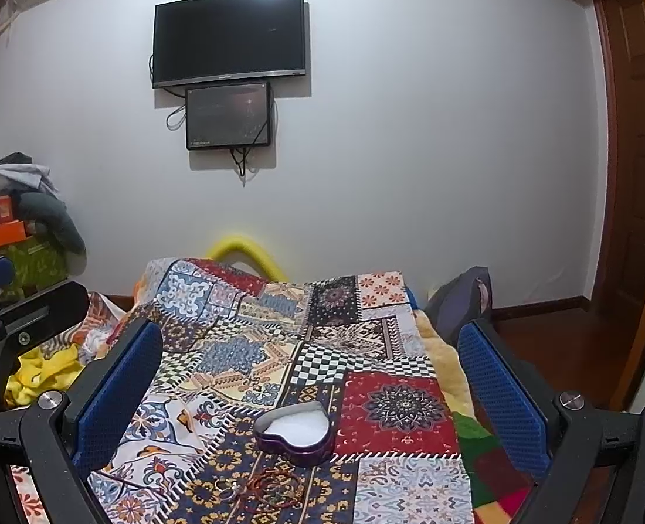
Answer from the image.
**Question:** How far do you reckon point (x=559, y=345) is from point (x=272, y=136) (cm)?
**Answer:** Approximately 180 cm

**Question:** What depth does the camera see point (x=559, y=345) at (cm)?
**Answer:** Approximately 159 cm

**Question:** Give me the range from the camera to point (x=286, y=152). I need it in cm.
**Answer:** Approximately 159 cm

**Question:** Which is the more distant of point (x=244, y=479) and point (x=272, y=136)?
**Answer:** Point (x=272, y=136)

